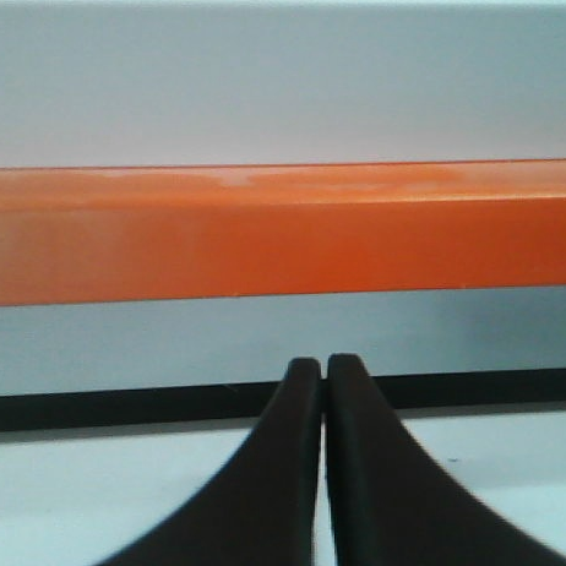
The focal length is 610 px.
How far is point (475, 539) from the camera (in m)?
0.062
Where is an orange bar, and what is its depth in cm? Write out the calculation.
Location: (338, 229)
Endpoints: (336, 166), (339, 291)
Size in the image = sqrt((339 - 336)**2 + (291 - 166)**2) = 125 px
Actual size ~ 2.8 cm
Distance from the camera = focal length * actual size / size in the image = 610 * 2.8 / 125 = 13.7 cm
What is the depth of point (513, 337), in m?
0.188
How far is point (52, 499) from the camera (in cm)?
15.7
